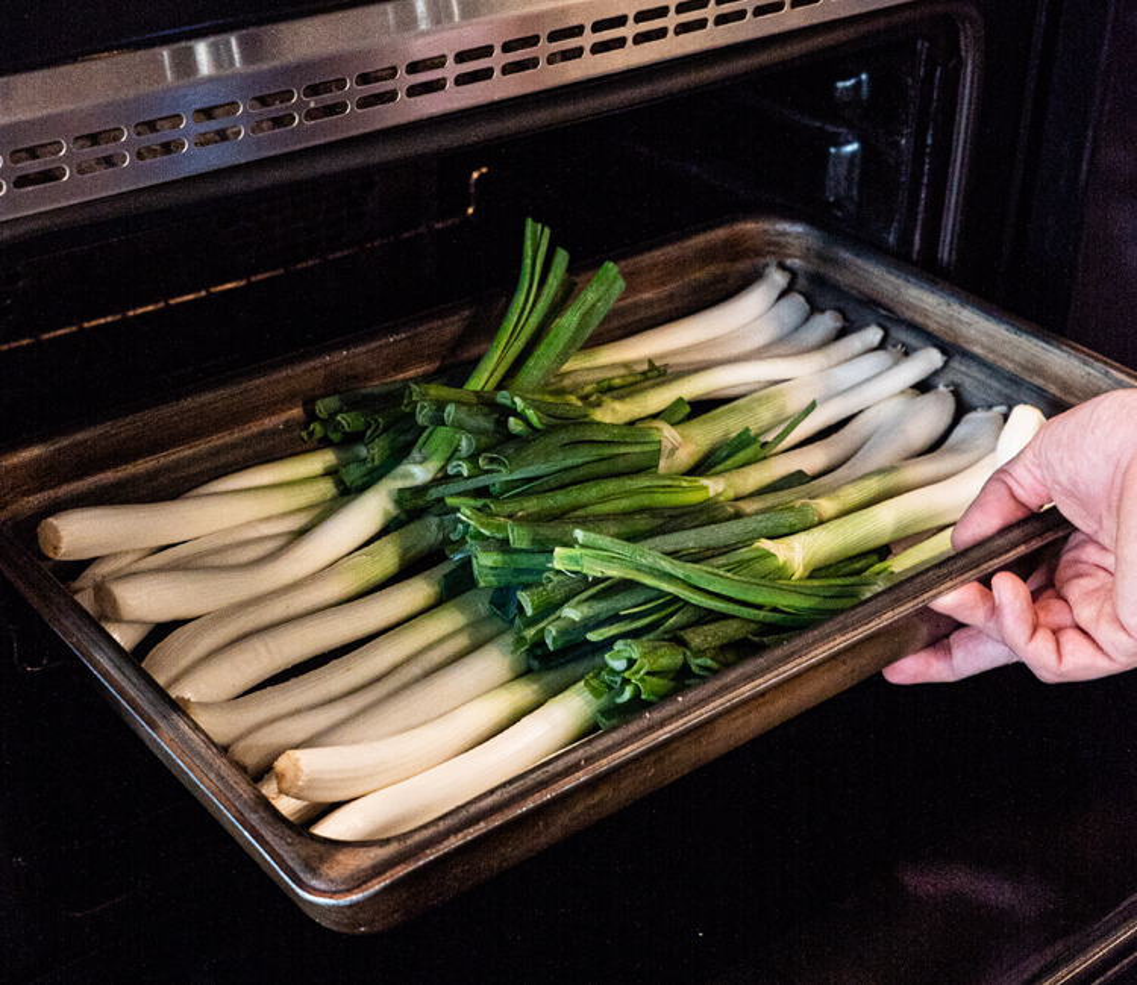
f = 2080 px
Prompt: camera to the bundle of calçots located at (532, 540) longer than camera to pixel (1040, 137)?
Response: no

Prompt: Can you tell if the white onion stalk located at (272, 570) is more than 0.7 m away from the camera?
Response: yes

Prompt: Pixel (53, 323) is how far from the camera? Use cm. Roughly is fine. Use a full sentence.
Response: The distance between the lens and pixel (53, 323) is 99 cm.

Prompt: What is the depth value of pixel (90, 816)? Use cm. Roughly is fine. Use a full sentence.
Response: The camera is separated from pixel (90, 816) by 92 cm.

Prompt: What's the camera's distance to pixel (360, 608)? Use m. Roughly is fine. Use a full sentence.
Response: The z-distance from the camera to pixel (360, 608) is 0.95 m.

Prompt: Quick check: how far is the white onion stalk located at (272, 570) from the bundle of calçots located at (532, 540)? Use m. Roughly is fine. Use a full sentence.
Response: Between the white onion stalk located at (272, 570) and the bundle of calçots located at (532, 540), the distance is 0.13 m.

